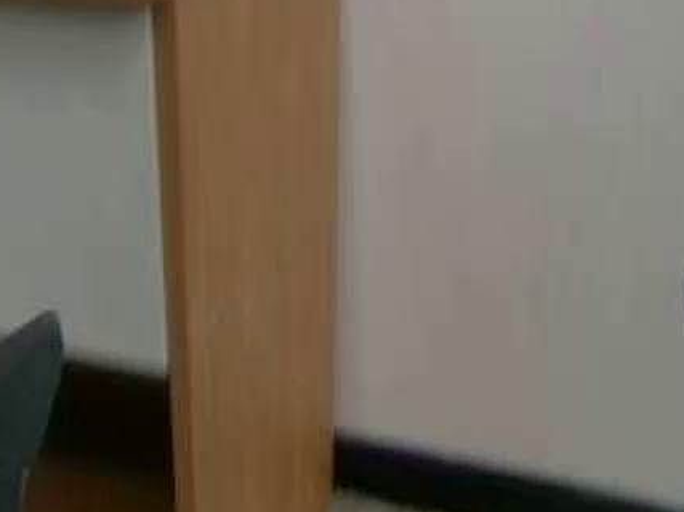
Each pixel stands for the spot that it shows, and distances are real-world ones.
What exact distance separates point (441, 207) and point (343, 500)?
273 millimetres

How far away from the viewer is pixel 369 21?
0.683 meters

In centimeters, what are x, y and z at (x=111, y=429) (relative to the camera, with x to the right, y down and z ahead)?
(-23.1, 12.9, 77.5)

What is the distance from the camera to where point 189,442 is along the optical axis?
0.442 m

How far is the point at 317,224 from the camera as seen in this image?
66.9 centimetres

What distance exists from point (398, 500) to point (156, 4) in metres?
0.561

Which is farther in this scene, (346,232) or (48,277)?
(346,232)

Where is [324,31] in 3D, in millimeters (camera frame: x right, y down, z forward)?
(-15, -139, 634)

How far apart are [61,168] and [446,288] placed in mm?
420

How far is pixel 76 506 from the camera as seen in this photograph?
2.266 ft

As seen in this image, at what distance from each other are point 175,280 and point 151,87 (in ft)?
0.260

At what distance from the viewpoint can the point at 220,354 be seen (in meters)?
0.469

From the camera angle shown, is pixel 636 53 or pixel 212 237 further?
pixel 636 53

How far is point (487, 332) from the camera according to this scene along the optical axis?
750mm

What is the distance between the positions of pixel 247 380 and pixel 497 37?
1.029ft

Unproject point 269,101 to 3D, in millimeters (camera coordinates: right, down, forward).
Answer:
(-49, -78, 517)

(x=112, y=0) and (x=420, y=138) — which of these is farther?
(x=420, y=138)

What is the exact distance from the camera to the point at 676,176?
0.666 meters

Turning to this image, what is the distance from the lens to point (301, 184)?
607mm

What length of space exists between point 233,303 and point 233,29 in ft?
0.409

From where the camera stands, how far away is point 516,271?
0.725 metres
